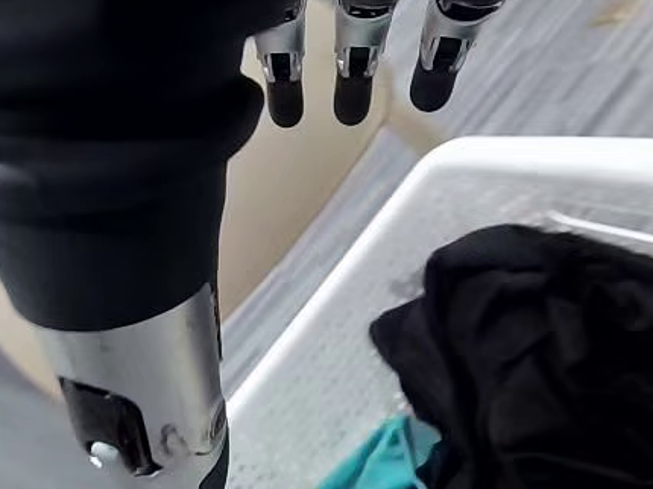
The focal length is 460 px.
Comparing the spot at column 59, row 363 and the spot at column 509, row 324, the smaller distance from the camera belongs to the spot at column 59, row 363.
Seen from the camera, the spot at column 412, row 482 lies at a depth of 11.8 inches.
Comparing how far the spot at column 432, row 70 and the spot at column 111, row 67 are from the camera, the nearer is the spot at column 111, row 67.
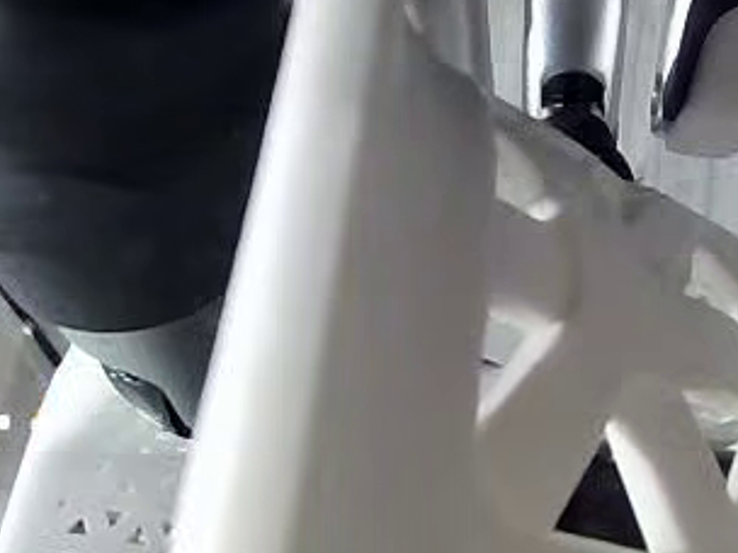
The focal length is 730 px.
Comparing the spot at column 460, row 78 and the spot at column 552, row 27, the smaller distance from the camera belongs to the spot at column 460, row 78.
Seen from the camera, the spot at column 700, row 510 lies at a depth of 2.6 inches.
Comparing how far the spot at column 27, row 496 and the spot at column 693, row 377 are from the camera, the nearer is the spot at column 693, row 377.
